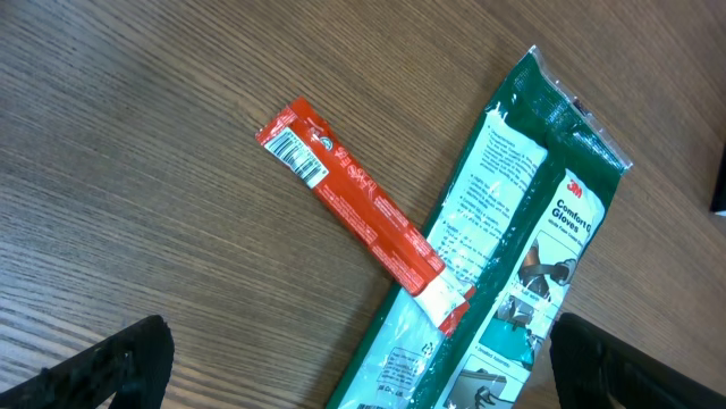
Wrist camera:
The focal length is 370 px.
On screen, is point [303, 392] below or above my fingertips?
Below
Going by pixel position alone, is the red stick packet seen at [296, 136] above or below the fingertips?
Above
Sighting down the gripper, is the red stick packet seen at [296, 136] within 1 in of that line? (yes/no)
No
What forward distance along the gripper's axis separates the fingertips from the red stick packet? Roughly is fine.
About 5 in
